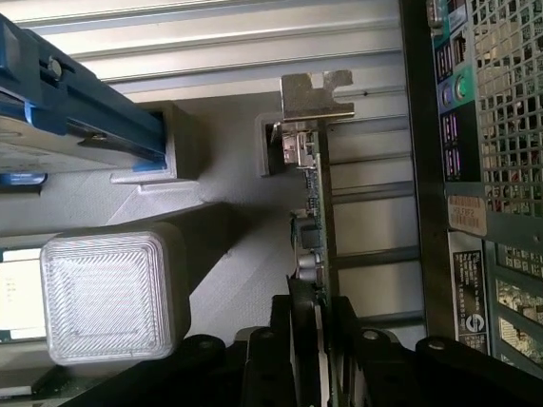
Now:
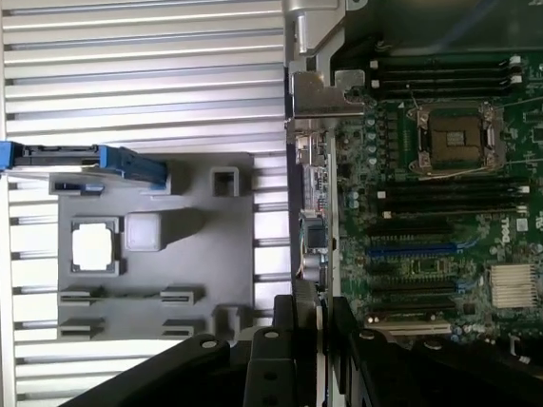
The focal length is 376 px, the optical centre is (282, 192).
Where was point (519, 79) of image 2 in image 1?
out of view
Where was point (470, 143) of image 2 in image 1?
out of view
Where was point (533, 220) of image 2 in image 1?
out of view
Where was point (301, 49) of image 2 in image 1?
out of view
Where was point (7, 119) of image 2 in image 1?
out of view
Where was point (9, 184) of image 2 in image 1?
out of view
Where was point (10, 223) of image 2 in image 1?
out of view
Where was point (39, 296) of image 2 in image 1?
out of view
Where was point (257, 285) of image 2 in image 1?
hidden
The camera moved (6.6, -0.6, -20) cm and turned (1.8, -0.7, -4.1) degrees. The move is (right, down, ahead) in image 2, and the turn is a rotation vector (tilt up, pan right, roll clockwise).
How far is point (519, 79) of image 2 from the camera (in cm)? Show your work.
In image 1: out of view, so can't triangulate
Depth by eye ~ 37.9 cm
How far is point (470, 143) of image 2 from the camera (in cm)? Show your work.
In image 1: out of view, so can't triangulate
Depth by eye ~ 39.5 cm
